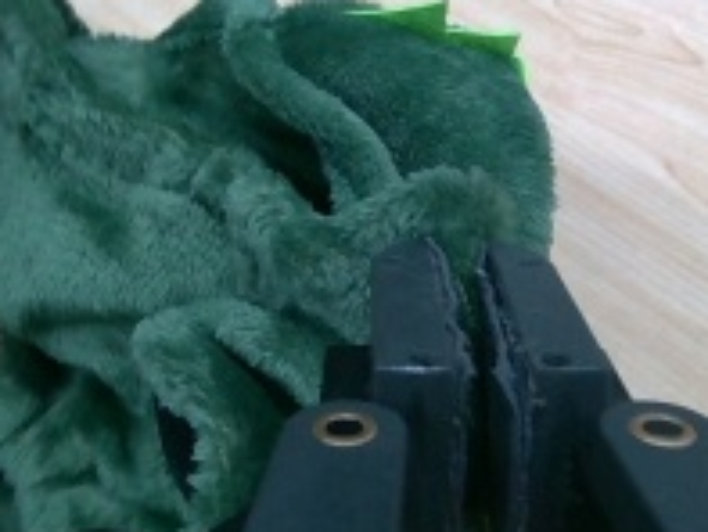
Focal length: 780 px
### What's farther from the viewpoint: the point at <332, 429> or the point at <109, 26>?
The point at <109, 26>.

### does the camera sit more than 30 centimetres from the point at <400, 44>
(Y/N)
N.

### Quick one: depth of the point at <62, 357>? (in centimeters) Round it. Write numbers in words.
Seventeen centimetres.

### Which is the more faraway one, the point at <461, 231> or the point at <684, 386>?
The point at <684, 386>.

### What's the distance between the point at <652, 102> and the point at <332, 429>? (in centimeters) Round it. Write numbers in words.
Twenty-two centimetres.

### Has the point at <652, 102> got more than 10 centimetres of space between it and the camera? (Y/N)
Y.

